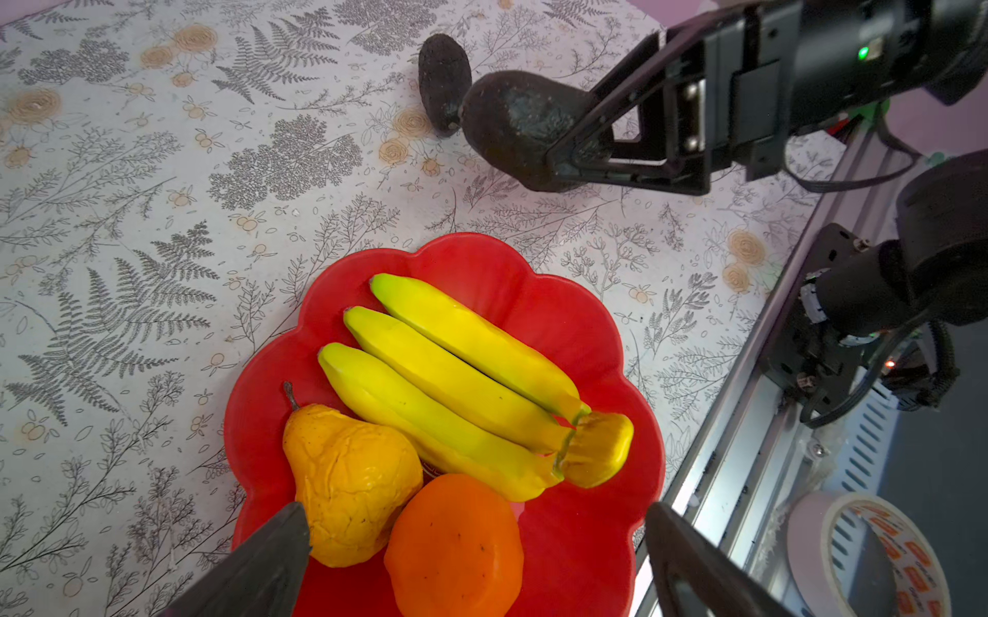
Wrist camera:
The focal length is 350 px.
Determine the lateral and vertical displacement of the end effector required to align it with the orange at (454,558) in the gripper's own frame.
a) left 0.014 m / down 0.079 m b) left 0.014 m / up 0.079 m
a

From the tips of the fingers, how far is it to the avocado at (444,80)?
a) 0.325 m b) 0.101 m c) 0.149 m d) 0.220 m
a

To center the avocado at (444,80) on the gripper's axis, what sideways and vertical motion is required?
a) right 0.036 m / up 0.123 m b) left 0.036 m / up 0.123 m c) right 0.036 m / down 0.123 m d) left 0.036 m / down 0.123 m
b

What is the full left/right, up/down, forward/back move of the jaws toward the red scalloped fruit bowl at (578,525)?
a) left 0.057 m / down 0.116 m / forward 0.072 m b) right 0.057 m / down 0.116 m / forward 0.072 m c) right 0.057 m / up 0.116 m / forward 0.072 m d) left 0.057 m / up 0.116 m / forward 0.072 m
b

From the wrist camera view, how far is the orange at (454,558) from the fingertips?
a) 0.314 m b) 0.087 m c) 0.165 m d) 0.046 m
b

